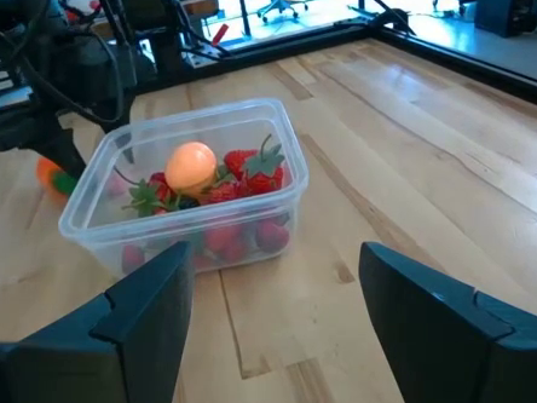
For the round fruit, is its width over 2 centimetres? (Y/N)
Y
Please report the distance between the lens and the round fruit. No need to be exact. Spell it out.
thirty centimetres
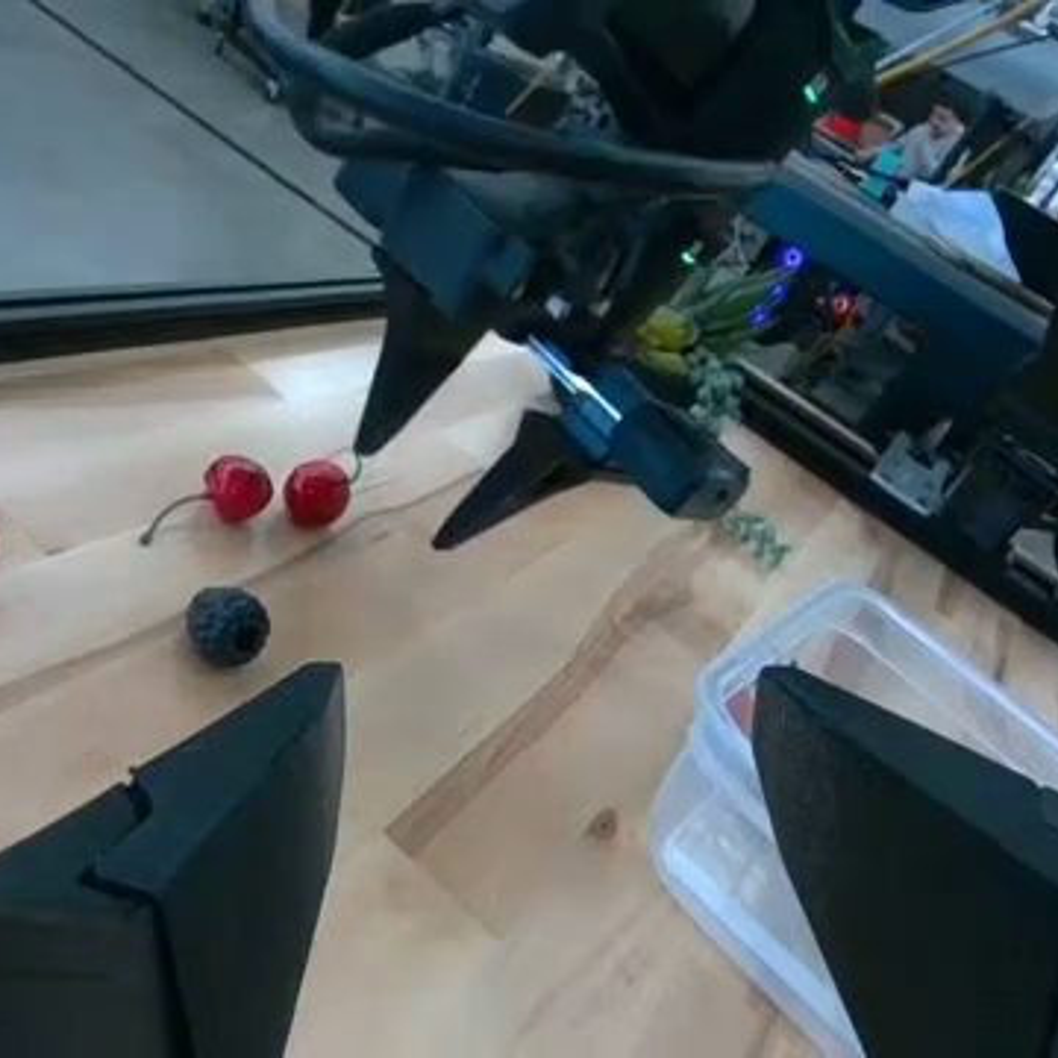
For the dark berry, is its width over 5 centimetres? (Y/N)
N
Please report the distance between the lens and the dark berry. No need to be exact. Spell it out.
twenty-eight centimetres
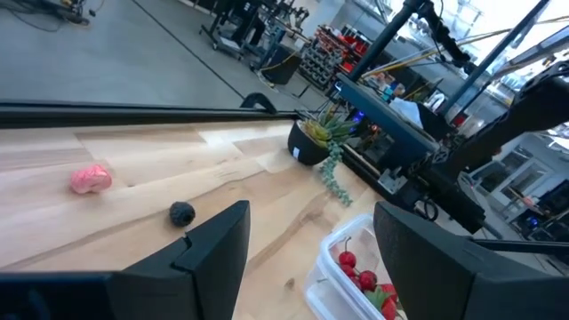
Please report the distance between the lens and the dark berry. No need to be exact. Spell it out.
twenty-eight centimetres
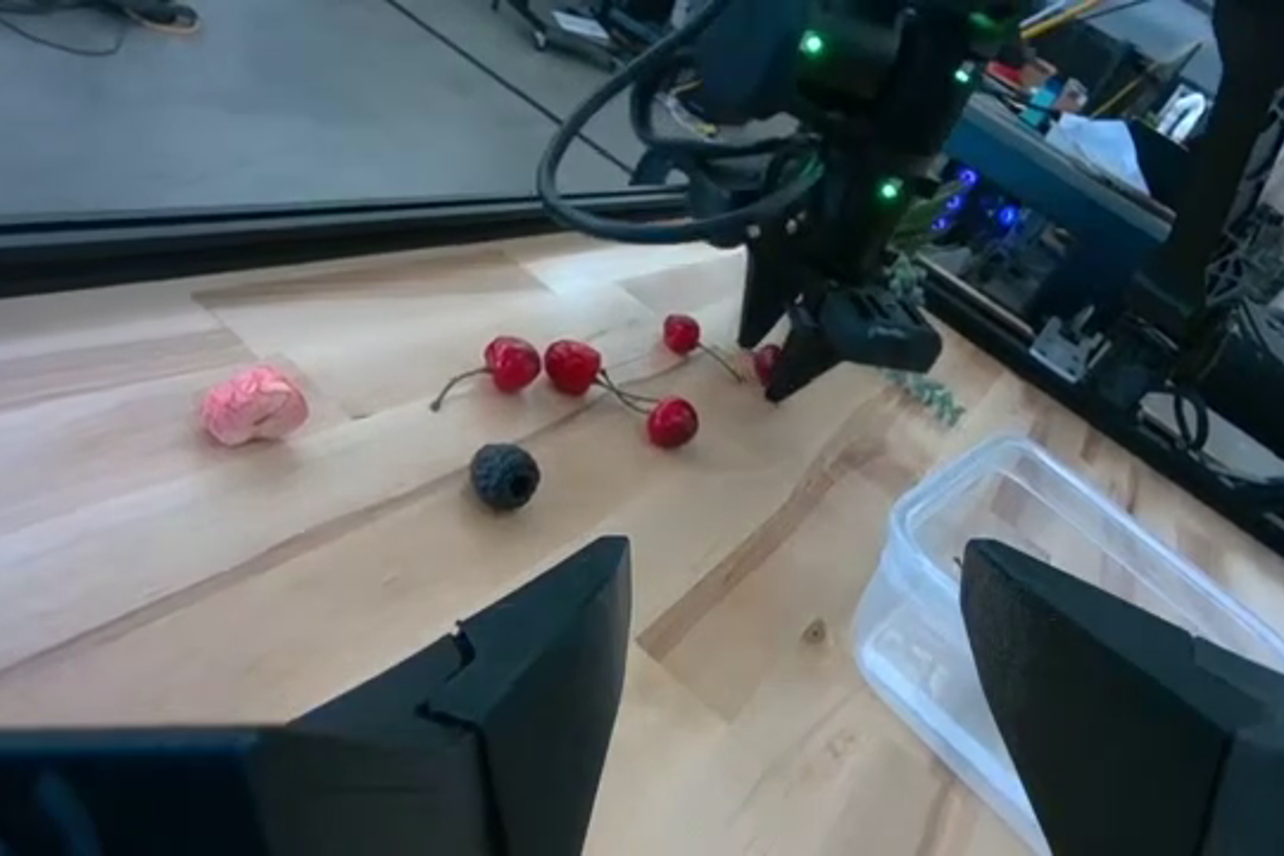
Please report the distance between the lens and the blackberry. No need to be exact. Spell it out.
twenty-eight centimetres
